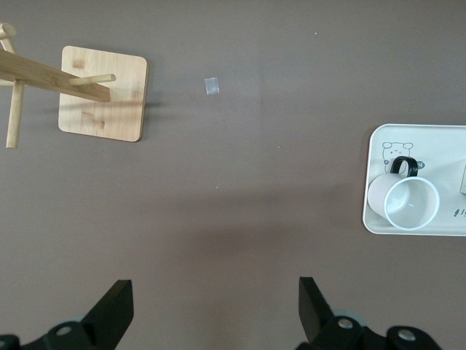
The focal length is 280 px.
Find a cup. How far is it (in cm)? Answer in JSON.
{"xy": [406, 200], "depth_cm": 56.6}
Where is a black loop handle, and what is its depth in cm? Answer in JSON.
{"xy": [411, 162], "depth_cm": 49.6}
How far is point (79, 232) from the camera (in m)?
0.59
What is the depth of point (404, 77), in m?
0.53
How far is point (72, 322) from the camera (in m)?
0.11
